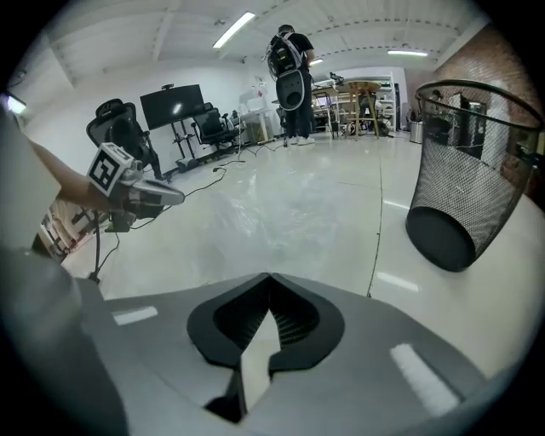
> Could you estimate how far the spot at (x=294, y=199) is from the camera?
0.406 m
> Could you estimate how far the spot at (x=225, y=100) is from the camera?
2.688 m
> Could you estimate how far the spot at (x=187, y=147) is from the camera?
2.359 m
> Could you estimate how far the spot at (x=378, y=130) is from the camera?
1.633 m
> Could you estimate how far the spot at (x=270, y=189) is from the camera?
0.512 m
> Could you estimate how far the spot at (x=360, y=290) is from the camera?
0.151 m
